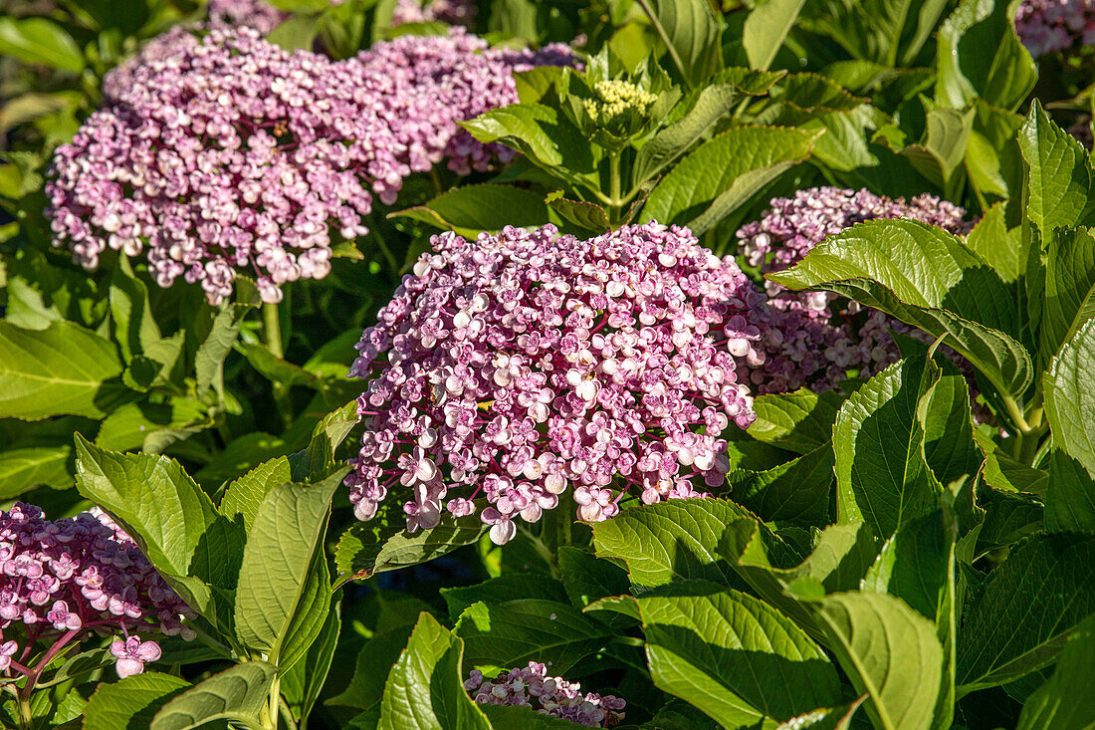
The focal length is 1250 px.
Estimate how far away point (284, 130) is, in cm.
64.9
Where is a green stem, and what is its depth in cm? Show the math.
Pixel: (278, 352)
Edges: (269, 302), (287, 427)
Size in pixels = √((287 − 269)² + (427 − 302)²) = 126 px
True size ≈ 7.0 cm
Depth = focal length × true size / size in pixels = 1250 × 7.0 / 126 = 69.4 cm
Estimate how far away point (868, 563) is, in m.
0.433
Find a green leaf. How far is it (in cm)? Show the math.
Pixel: (926, 291)
Edges: (824, 240), (1028, 355)
Size in pixels = √((1028 − 824)² + (355 − 240)²) = 234 px
True size ≈ 9.6 cm
Depth = focal length × true size / size in pixels = 1250 × 9.6 / 234 = 51.3 cm
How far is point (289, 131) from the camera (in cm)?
66.1
